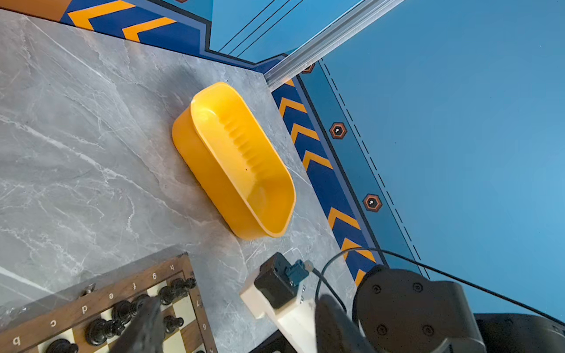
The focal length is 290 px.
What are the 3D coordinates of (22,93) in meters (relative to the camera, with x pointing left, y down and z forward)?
(0.277, -0.081, 0.271)

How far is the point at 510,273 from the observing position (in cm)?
72.6

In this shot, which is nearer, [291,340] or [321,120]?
[291,340]

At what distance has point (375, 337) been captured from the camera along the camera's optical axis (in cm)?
21.6

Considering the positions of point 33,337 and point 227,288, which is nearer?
point 33,337

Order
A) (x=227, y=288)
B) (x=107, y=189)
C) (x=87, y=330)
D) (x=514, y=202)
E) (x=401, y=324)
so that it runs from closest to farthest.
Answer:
(x=401, y=324) < (x=87, y=330) < (x=107, y=189) < (x=227, y=288) < (x=514, y=202)

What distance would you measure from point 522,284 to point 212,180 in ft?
2.28

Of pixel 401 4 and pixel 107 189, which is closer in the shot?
pixel 107 189

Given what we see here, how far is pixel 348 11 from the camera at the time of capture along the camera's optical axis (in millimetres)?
738

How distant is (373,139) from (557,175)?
1.120 ft

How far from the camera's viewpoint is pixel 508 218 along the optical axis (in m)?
0.71

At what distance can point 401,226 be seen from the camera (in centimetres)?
80.2

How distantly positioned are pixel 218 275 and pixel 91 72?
0.31 meters

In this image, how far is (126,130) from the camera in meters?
0.37

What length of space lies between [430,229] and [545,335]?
54.5cm

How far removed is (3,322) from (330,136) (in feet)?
2.46

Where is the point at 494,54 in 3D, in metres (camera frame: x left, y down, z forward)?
(-0.441, -0.245, 0.672)

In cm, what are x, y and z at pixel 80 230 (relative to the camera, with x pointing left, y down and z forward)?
(20.9, 5.2, 28.4)

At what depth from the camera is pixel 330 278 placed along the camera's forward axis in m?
0.70

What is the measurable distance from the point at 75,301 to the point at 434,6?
837mm

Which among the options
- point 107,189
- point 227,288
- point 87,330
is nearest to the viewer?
point 87,330

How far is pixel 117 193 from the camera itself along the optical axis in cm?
33.0

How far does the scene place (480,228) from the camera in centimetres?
73.5
